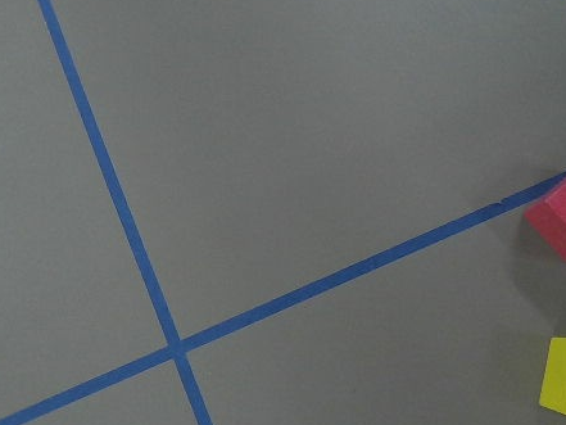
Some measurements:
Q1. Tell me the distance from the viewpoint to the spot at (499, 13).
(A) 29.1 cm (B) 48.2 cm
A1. B

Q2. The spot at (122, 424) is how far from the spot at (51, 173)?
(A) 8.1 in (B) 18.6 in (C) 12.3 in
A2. A

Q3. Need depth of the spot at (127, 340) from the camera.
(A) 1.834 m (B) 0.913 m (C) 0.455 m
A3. C

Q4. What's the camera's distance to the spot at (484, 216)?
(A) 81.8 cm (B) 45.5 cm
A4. B

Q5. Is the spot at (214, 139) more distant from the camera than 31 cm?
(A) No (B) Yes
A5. B

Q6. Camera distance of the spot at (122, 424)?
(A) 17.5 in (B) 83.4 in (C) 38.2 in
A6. A

